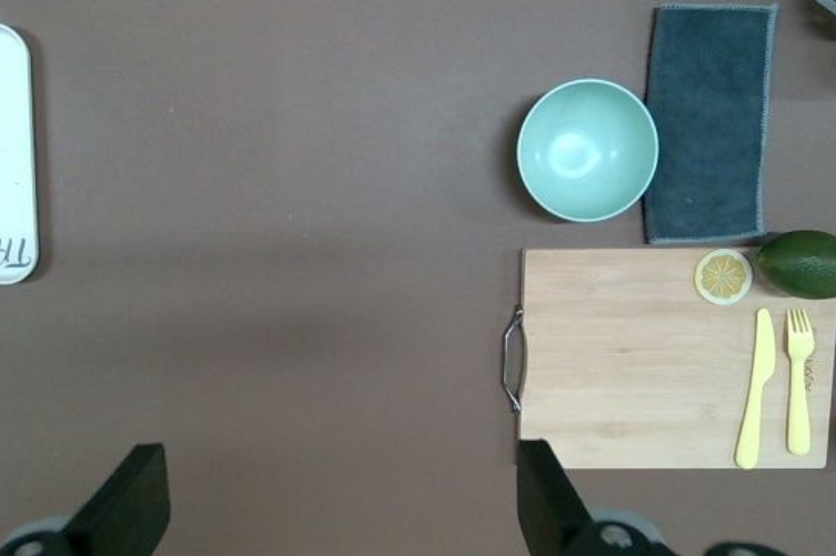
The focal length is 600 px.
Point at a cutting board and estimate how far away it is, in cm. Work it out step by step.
Location: (636, 366)
Edges: (524, 357), (832, 357)
Size in the image = 832 - 524 = 308 px
Actual size: about 32.3 cm
Depth = focal length * actual size / size in the image = 600 * 32.3 / 308 = 62.9 cm
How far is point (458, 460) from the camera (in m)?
0.637
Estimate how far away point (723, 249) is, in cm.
60.2
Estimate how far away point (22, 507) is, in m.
0.645
